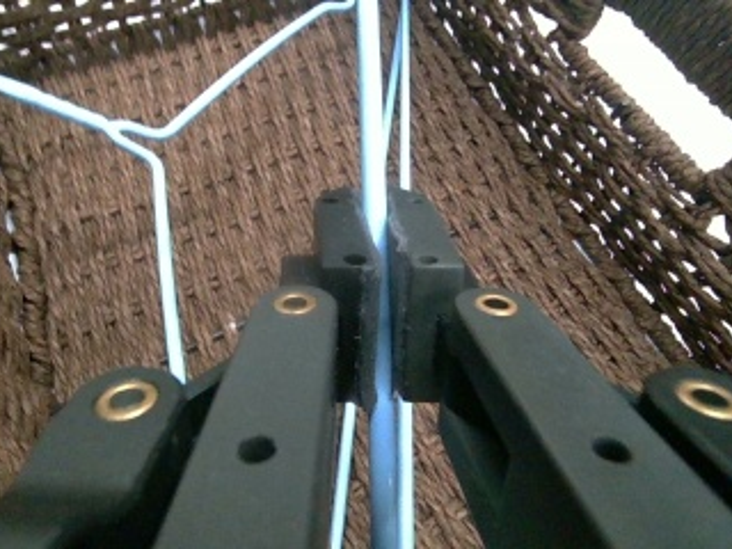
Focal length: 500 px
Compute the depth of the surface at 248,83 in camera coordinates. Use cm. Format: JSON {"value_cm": 26.2}
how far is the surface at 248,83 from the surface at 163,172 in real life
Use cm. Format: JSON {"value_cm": 7.2}
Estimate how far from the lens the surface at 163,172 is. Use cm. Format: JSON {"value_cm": 22.9}
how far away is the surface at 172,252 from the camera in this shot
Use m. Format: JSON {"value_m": 0.215}
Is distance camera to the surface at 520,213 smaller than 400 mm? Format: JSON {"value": true}
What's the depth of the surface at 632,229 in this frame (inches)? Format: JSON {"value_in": 8.8}
